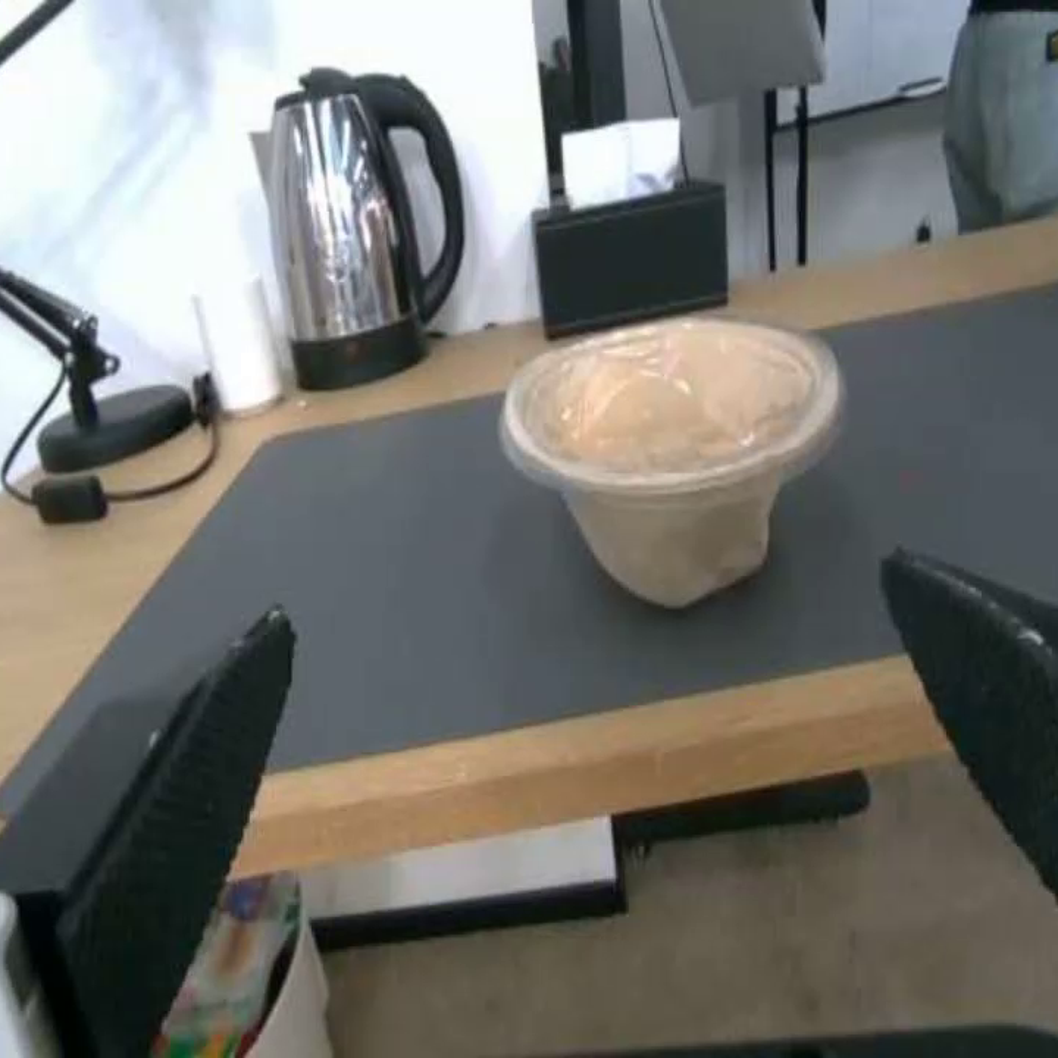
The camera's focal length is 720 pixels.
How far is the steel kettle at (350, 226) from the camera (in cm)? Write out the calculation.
Actual size ≈ 19.7 cm
Edges: (273, 234), (463, 215)
Apparent size = √((463 − 273)² + (234 − 215)²) = 191 px
Distance from the camera = focal length × actual size ÷ apparent size = 720 × 19.7 ÷ 191 = 74.3 cm
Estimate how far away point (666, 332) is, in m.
0.409
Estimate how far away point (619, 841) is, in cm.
121.9
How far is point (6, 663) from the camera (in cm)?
36.4
